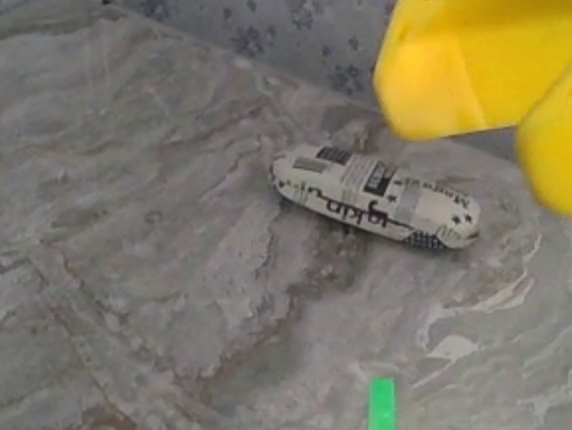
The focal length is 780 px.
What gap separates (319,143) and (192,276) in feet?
0.63

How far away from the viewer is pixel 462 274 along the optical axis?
0.56 meters

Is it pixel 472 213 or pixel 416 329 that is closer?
pixel 416 329

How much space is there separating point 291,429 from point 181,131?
0.30m

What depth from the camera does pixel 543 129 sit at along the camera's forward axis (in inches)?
4.10

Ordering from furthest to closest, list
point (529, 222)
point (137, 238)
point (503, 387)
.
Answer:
point (529, 222), point (137, 238), point (503, 387)

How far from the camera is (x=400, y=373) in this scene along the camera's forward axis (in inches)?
19.15

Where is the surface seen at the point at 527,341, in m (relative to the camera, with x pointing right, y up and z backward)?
(0.166, -0.087, -0.517)

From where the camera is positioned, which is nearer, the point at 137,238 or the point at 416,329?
the point at 416,329

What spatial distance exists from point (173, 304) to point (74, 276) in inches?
2.70

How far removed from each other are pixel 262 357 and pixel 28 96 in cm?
33.2

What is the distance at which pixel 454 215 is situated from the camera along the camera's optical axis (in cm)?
55.7

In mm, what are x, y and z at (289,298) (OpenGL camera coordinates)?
(3, -57, -528)

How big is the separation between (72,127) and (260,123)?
0.15m

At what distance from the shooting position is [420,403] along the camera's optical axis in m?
0.47

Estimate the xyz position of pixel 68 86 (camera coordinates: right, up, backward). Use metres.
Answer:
(-0.183, 0.108, -0.696)

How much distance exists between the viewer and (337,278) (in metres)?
0.55

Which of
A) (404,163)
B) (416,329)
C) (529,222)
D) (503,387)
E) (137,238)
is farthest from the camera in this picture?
(404,163)

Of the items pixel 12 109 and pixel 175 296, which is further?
pixel 12 109

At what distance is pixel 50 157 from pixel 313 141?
210mm

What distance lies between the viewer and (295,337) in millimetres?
501

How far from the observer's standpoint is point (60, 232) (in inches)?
21.94

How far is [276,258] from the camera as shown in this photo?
556 mm
